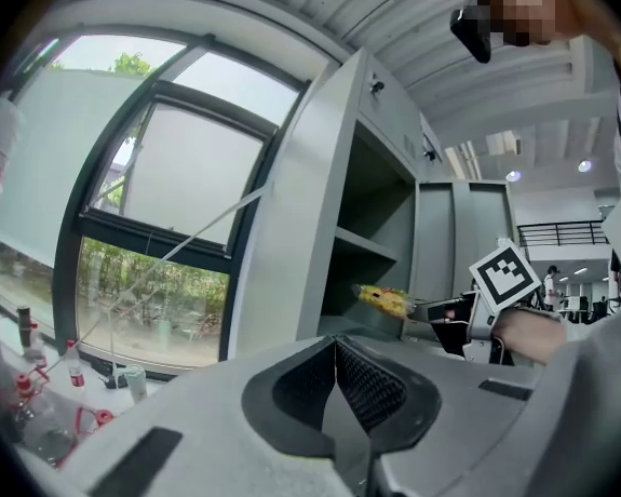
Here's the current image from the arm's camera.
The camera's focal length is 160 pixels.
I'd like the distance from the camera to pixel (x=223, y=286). Depth: 80.3 cm.
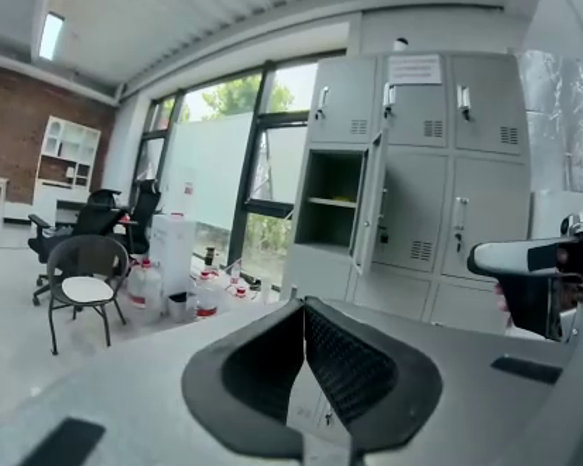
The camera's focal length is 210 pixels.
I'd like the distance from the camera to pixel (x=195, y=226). Depth: 184.3 cm.
